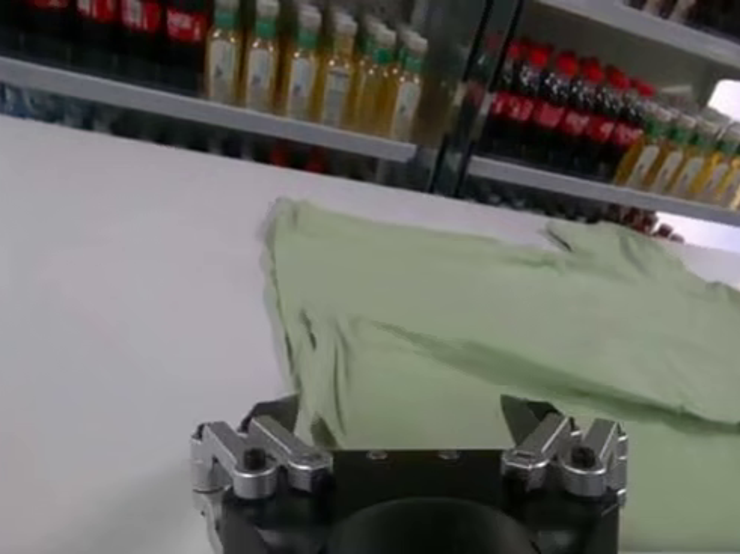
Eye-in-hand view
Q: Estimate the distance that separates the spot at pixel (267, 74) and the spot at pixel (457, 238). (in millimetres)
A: 624
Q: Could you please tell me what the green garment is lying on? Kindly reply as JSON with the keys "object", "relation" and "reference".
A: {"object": "green garment", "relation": "on", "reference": "white table"}
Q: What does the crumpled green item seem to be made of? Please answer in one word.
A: Fabric
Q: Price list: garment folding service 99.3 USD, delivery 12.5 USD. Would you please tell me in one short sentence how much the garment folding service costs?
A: The garment folding service costs 99.3 USD.
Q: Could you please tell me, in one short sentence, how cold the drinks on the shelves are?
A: I'm afraid the photo can't show how cold the drinks are.
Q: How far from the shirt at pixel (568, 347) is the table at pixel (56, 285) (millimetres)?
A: 355
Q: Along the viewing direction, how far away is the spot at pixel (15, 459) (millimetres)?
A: 201
